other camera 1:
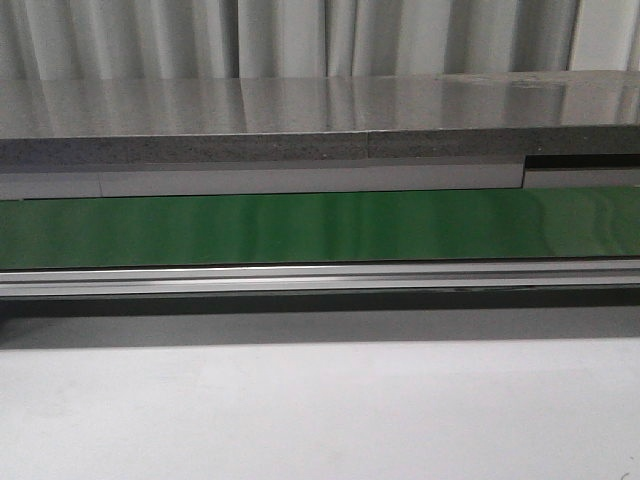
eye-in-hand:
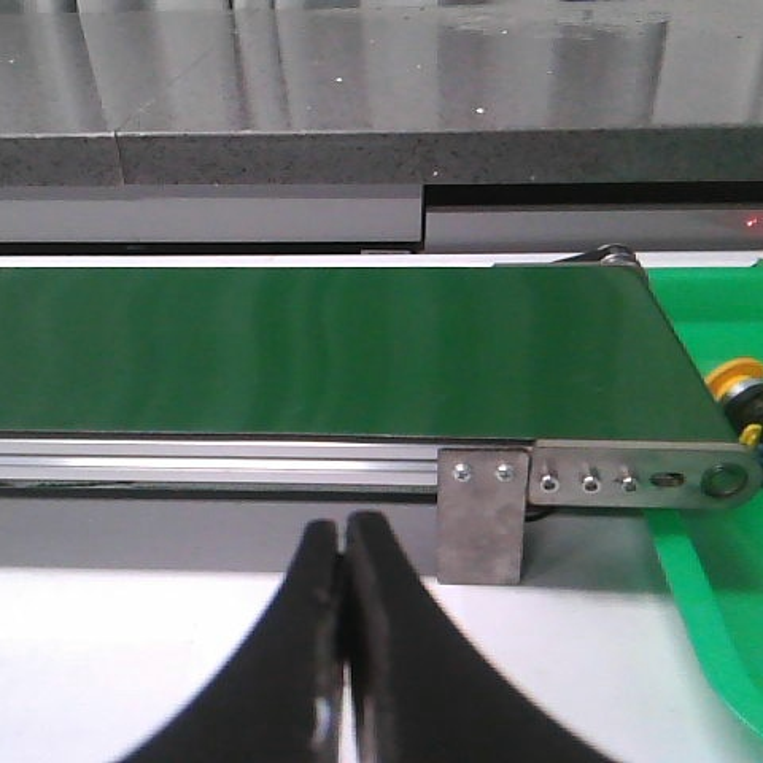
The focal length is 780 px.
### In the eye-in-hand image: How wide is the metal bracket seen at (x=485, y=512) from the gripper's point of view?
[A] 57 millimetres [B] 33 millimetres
[B]

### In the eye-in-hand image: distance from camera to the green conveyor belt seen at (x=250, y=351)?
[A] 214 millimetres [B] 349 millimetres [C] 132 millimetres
[B]

